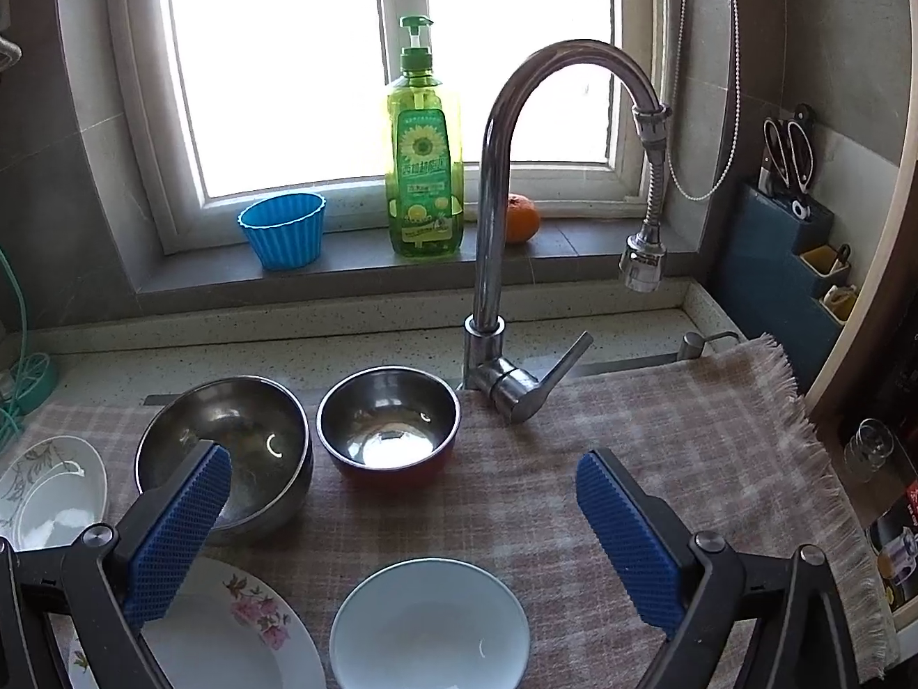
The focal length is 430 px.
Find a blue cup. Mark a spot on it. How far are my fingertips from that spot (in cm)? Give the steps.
Where the fingertips would meet: pixel (403, 444), depth ≈ 12.9 cm
Blue cup: pixel (283, 231), depth ≈ 47.8 cm
Forward = object depth − fingertip depth = 47.8 − 12.9 = 34.9 cm
Right of the fingertips ≈ -13.6 cm
Down from the fingertips ≈ -14.6 cm
Distance = √(forward² + right² + down²) = √(34.9² + (-13.6)² + (-14.6)²) = 40.2 cm
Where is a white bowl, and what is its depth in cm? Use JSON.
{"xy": [430, 635], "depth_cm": 21.7}
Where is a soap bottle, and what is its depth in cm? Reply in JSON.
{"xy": [423, 158], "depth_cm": 44.1}
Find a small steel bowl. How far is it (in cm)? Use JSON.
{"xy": [388, 433], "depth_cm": 35.9}
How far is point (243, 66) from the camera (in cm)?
48.0
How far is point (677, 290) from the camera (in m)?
0.522
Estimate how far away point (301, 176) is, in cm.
59.0
